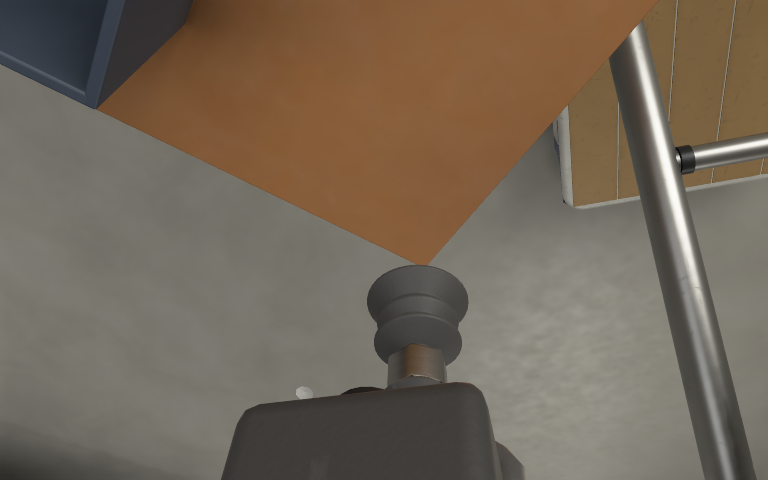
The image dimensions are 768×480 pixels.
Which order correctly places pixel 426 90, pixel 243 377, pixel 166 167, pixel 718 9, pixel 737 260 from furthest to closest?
pixel 243 377, pixel 737 260, pixel 166 167, pixel 718 9, pixel 426 90

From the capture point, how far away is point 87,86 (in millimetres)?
290

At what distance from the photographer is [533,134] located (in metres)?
0.460

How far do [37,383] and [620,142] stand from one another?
2.077 meters

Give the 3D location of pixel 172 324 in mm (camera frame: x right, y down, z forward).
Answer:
(-678, 271, 1745)

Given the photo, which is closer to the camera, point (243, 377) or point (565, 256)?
point (565, 256)

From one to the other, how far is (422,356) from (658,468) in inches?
97.17

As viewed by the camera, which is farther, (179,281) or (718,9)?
(179,281)

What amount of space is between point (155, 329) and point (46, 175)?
59.5cm

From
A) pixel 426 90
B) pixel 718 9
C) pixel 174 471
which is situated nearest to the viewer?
pixel 426 90

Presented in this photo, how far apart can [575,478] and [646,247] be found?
4.023 feet

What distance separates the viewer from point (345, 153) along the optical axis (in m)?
0.479

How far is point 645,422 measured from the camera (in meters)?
1.964

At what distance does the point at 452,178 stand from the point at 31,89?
3.934 ft

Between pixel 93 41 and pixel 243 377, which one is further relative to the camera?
pixel 243 377

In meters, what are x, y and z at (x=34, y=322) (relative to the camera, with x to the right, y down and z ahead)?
(-1.136, 0.268, 1.769)

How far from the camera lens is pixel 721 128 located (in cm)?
108.9

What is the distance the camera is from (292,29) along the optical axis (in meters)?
0.414

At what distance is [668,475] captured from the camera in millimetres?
2182

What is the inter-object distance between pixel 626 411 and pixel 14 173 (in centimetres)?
204.1

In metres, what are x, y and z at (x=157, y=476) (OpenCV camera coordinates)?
(-0.988, 1.031, 2.374)

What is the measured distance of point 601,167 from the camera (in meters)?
1.157

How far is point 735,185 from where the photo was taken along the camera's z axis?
4.372 feet
